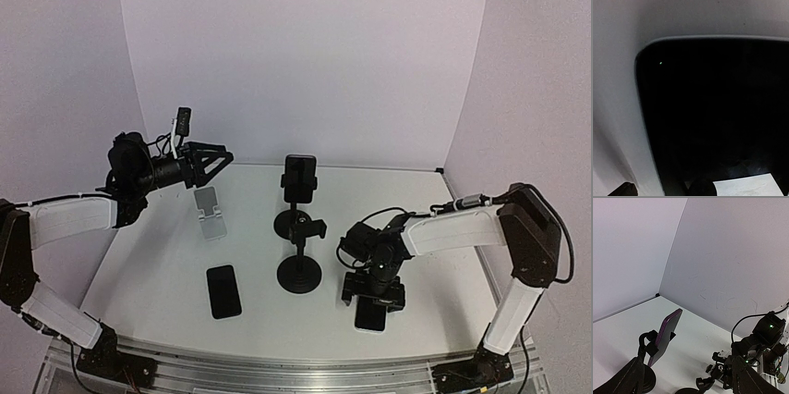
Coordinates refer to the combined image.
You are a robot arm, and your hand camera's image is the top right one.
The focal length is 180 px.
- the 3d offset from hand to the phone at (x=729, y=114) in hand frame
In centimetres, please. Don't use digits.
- Right: one centimetre, then up: five centimetres, then forward: zero centimetres.
